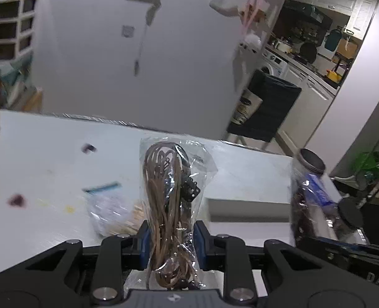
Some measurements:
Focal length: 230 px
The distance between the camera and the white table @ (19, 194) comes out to 32.7 centimetres.
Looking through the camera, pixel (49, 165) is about 40.1 centimetres away.
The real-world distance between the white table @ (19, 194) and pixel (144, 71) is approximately 91.2 centimetres.
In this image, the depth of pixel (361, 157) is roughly 157.3 centimetres.
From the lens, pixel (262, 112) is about 141.9 centimetres away.
